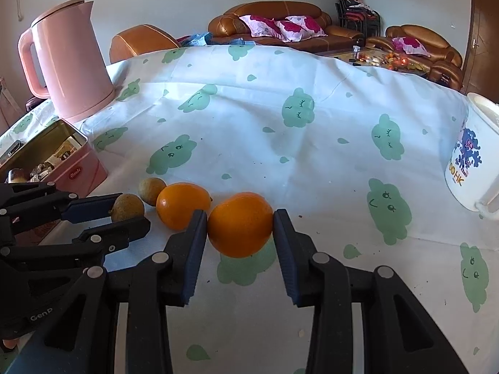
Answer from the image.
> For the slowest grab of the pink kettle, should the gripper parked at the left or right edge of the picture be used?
right
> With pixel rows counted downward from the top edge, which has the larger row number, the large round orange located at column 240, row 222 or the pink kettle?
the large round orange
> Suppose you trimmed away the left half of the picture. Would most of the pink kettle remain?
no
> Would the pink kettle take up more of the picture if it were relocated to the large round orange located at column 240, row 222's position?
yes
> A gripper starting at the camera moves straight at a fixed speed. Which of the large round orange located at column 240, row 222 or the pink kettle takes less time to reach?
the large round orange
